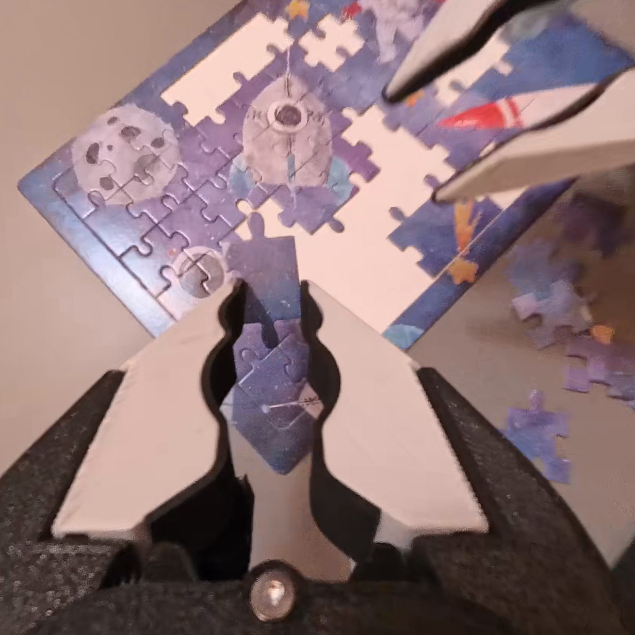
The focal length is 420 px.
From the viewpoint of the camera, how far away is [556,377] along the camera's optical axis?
8.34 inches

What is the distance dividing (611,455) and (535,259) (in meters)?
0.098

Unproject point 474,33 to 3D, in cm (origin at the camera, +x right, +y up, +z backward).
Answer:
(4.0, 7.5, -11.7)

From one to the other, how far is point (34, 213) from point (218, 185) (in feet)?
0.337

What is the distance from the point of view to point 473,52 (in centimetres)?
12.8

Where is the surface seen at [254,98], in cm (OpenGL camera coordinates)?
(-4.0, 12.6, -23.9)

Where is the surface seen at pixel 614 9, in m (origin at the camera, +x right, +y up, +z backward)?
(0.167, 0.178, -0.265)

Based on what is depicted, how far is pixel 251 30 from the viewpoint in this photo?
0.819 feet

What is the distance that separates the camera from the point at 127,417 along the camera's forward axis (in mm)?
78

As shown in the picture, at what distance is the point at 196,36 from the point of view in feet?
0.811

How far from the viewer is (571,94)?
249 mm

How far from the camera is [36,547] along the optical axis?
55mm

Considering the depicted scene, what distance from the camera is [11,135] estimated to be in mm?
224

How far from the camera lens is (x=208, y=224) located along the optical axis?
8.63 inches
